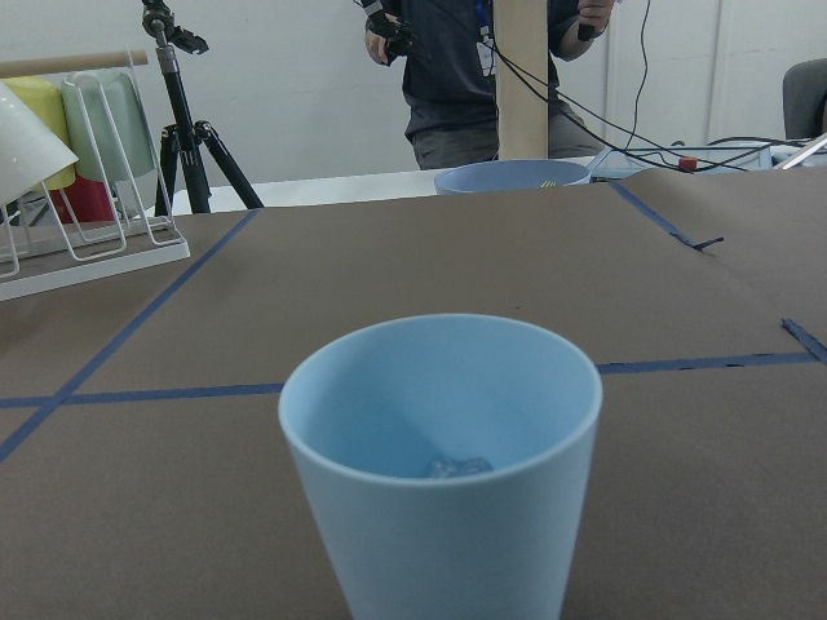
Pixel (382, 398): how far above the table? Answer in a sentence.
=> Relative to the table, the height of pixel (382, 398) is 0.068 metres.
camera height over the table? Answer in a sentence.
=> The camera is 0.164 metres above the table.
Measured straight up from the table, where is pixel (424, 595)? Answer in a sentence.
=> Pixel (424, 595) is 0.055 metres above the table.
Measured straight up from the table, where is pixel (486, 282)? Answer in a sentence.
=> Measured up from the table, pixel (486, 282) is at 0.000 metres.
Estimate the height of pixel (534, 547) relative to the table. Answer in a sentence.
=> Pixel (534, 547) is 0.063 metres above the table.
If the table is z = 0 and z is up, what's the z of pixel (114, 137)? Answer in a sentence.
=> Measured up from the table, pixel (114, 137) is at 0.106 metres.
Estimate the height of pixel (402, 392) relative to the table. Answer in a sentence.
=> Measured up from the table, pixel (402, 392) is at 0.068 metres.
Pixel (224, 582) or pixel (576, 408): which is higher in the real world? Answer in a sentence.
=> Of pixel (224, 582) and pixel (576, 408), pixel (576, 408) is higher.
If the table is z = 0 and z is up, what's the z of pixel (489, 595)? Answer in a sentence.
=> Relative to the table, the height of pixel (489, 595) is 0.053 metres.
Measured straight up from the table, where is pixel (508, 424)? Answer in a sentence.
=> Pixel (508, 424) is 0.057 metres above the table.
